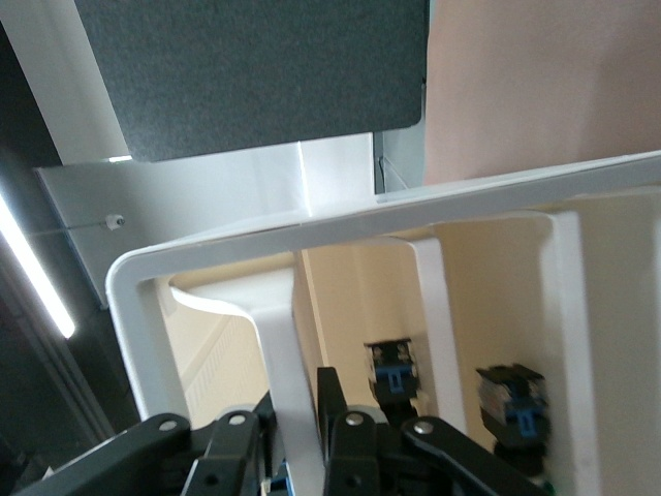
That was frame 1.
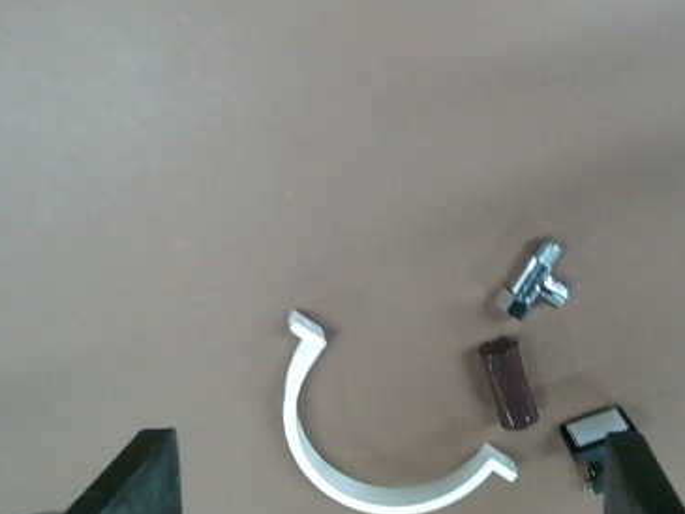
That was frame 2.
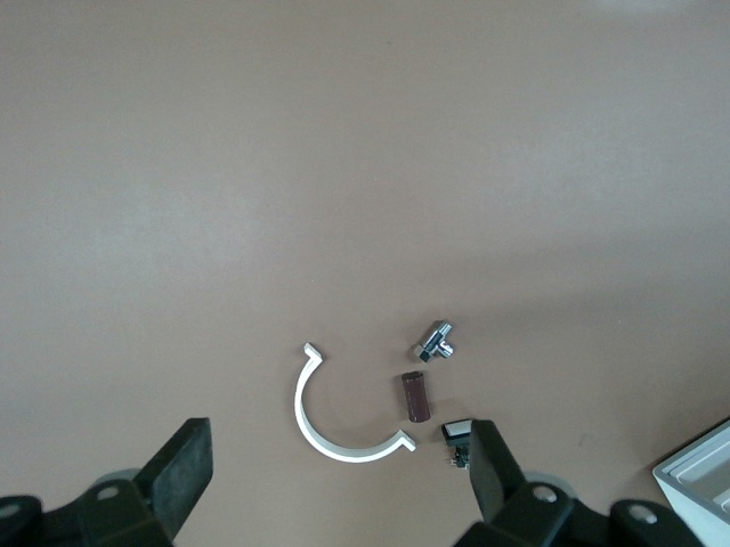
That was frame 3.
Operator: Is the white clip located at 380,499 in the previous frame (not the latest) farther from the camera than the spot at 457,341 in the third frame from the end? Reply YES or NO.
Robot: YES
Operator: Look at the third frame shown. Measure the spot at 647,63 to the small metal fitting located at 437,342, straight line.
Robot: 467 mm
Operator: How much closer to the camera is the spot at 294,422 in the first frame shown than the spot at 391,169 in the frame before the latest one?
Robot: 363 mm
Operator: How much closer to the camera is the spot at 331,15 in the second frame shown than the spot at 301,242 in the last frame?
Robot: 104 mm
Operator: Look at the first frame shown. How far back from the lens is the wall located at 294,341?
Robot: 131 mm
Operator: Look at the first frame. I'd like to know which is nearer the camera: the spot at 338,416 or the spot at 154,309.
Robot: The spot at 338,416
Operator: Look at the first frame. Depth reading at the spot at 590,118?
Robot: 285 mm
